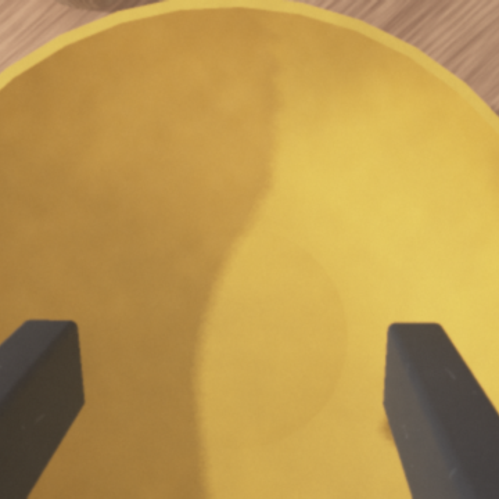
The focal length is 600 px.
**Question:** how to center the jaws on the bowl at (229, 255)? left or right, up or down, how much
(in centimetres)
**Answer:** Left 0.7 cm, then up 0.4 cm

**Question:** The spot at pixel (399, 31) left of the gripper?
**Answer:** No

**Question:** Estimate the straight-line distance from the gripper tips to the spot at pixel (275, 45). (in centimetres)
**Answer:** 8.8 cm

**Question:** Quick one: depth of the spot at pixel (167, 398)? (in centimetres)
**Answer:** 19.0 cm

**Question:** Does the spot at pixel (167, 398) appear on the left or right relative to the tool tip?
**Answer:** Left

